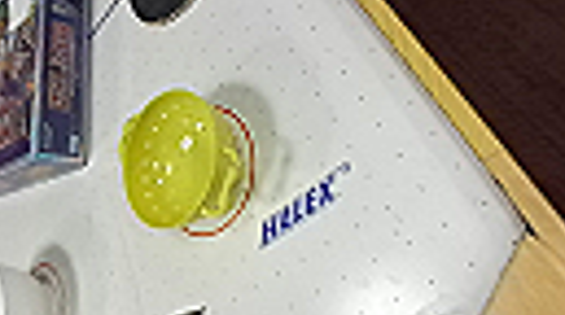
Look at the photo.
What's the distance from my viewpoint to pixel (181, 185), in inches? 14.4 in.
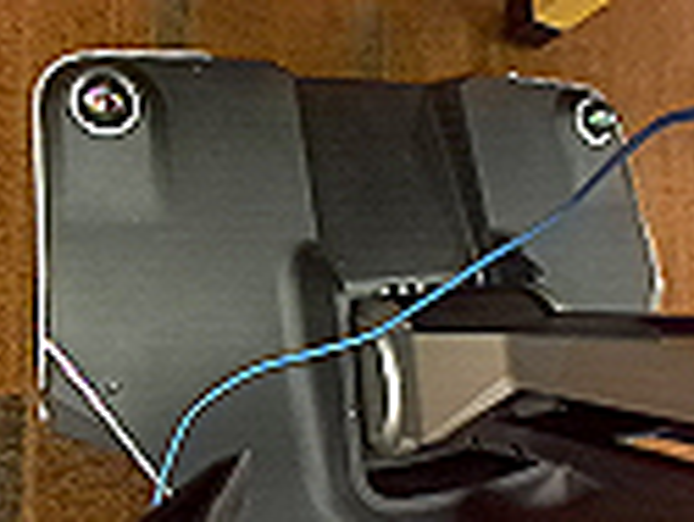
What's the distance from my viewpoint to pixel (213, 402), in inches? 15.9 in.
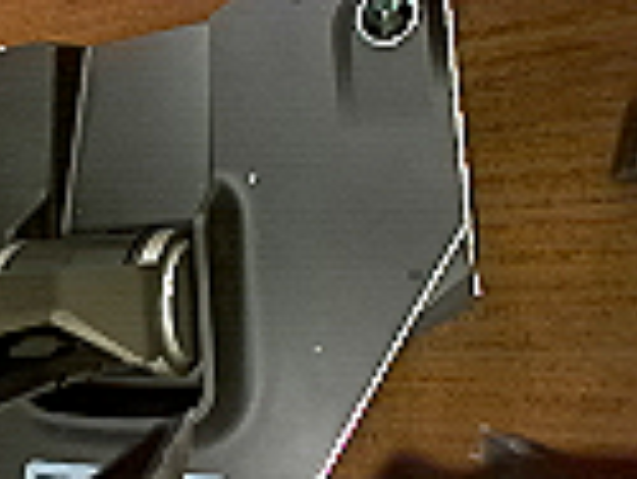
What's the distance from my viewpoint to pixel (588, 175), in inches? 24.7 in.
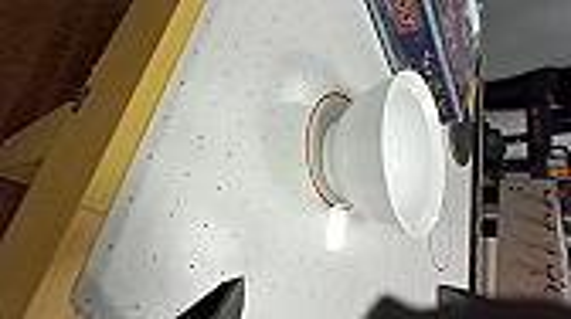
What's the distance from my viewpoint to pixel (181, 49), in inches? 7.1 in.
